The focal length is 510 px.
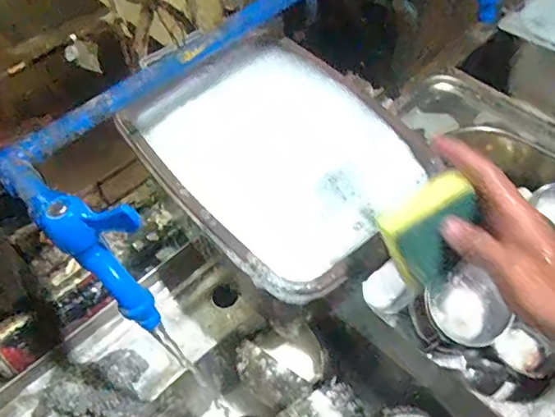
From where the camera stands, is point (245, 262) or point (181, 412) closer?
point (245, 262)

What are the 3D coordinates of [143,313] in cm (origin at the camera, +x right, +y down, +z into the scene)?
(-9.0, 7.0, 33.8)

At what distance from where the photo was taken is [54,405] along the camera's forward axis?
1.863ft

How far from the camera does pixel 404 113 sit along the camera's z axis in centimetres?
84.8

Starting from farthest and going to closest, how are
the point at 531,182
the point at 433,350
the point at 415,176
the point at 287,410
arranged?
the point at 531,182
the point at 433,350
the point at 287,410
the point at 415,176

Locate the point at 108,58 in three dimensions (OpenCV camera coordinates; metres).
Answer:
(-0.208, -0.184, 0.623)

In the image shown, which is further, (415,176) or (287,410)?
(287,410)

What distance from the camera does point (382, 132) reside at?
569 millimetres

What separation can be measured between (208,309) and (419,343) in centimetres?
30.5

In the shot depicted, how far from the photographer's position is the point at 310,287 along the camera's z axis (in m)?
0.45

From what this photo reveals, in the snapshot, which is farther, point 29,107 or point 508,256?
point 29,107

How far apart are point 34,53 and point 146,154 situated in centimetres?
18.6

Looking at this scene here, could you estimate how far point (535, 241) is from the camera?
353mm

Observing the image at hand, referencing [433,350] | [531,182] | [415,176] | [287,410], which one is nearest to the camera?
[415,176]

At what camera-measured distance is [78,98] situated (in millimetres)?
614

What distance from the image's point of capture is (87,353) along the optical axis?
611 mm

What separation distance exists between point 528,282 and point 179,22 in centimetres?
53.6

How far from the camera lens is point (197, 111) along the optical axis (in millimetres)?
611

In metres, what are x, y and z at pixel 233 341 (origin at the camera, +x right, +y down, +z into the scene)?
(-0.056, 0.171, 0.647)

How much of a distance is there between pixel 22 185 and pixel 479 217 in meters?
0.35

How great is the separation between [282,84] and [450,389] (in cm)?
40.3

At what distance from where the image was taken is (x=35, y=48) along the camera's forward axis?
56.8 cm

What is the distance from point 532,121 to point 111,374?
0.72 m
